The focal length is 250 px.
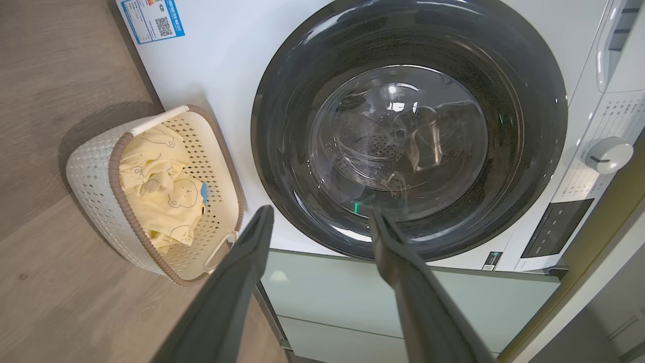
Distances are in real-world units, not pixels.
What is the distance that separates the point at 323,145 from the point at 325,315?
0.662 meters

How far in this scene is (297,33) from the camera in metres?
0.333

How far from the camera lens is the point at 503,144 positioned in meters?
0.380

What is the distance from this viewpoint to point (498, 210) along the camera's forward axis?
42.7cm

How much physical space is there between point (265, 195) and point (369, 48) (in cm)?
37.2

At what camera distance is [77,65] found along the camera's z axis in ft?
1.234

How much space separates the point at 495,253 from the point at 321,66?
503 millimetres

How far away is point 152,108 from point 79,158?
0.644 feet

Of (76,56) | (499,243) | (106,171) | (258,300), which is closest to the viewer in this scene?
(106,171)

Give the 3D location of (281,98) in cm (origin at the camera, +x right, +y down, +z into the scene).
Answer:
(-6.4, -12.3, 38.9)

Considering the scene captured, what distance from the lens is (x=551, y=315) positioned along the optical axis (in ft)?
1.801

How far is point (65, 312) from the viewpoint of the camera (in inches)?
14.16

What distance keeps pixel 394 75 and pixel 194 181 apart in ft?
1.487

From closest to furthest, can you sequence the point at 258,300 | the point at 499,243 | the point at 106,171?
the point at 106,171
the point at 499,243
the point at 258,300

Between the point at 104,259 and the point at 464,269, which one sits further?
the point at 464,269

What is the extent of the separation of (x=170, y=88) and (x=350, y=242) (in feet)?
1.553

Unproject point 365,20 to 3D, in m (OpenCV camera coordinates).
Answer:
(0.054, -0.194, 0.303)

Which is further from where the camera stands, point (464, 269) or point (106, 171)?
point (464, 269)

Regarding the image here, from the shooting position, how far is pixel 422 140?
17.04 inches

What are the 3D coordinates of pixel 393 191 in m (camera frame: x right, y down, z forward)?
(0.143, 0.031, 0.494)

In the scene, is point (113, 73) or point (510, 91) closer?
point (510, 91)

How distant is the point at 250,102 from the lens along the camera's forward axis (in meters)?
0.441

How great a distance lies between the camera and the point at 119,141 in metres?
0.311
